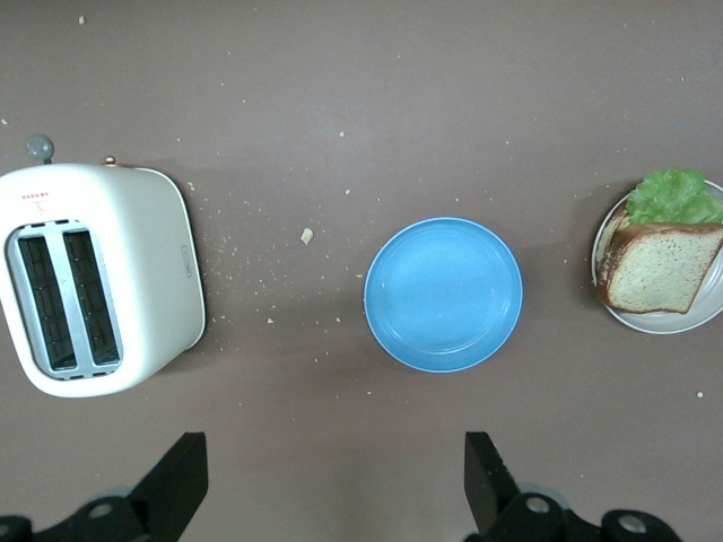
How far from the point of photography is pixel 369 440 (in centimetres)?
60.2

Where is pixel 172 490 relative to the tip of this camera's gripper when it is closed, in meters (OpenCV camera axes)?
(-0.044, -0.002, -0.042)

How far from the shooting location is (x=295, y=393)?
1.933 ft

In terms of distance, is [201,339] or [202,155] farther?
[201,339]

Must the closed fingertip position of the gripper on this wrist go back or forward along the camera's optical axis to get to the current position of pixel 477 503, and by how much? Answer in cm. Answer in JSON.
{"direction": "back", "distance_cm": 3.2}

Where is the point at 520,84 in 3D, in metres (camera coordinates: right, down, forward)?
(0.188, -0.233, 0.527)

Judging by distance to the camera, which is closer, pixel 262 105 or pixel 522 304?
pixel 262 105

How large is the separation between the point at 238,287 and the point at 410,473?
1.148ft

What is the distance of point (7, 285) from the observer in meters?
0.40

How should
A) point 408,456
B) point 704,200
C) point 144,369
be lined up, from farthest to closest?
point 408,456
point 704,200
point 144,369

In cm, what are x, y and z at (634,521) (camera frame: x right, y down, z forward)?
(5.8, 5.3, 9.4)

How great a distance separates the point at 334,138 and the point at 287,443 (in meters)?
0.41

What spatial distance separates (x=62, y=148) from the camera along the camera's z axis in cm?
53.3

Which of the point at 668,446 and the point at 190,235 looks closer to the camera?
the point at 190,235

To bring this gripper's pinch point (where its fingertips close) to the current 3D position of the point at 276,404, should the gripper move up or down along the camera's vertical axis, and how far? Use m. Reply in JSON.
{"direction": "down", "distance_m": 0.112}

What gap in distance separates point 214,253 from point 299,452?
0.967 ft

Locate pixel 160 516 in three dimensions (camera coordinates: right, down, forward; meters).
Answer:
(-0.055, 0.065, 0.117)

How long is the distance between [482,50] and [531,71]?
65mm

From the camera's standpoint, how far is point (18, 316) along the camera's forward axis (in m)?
0.40

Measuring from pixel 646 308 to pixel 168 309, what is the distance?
21.60 inches

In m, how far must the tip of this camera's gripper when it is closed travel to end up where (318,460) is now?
0.48

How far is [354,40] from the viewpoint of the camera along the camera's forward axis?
516mm

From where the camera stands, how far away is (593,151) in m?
0.54

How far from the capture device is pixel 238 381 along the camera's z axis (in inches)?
23.05

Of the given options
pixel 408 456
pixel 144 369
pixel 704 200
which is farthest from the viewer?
pixel 408 456

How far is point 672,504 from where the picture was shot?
62.3cm

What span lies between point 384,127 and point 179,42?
10.35 inches
